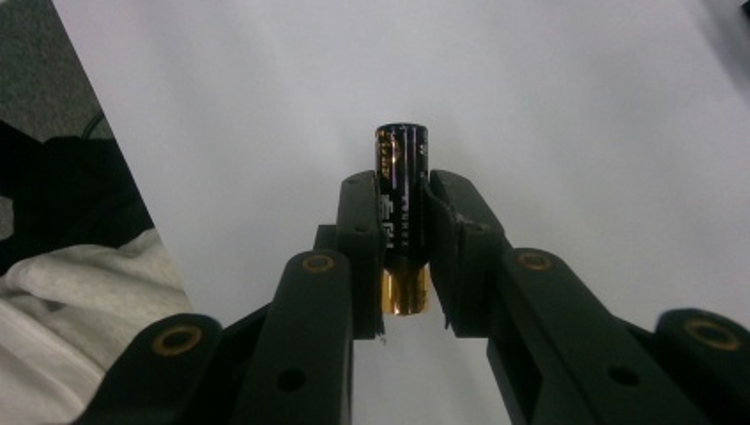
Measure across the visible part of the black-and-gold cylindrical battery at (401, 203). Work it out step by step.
True span ≈ 4.8 cm
Edges: (401, 124), (401, 314)
Span in pixels = 314 - 124 = 190 px
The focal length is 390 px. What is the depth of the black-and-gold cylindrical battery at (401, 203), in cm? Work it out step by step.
Distance from the camera = focal length * true span / span in pixels = 390 * 4.8 / 190 = 9.9 cm
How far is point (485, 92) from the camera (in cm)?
12.9
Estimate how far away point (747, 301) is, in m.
0.120
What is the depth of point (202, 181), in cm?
13.3
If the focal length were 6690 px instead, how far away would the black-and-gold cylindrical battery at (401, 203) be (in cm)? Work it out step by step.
Distance from the camera = focal length * true span / span in pixels = 6690 * 4.8 / 190 = 169.0 cm
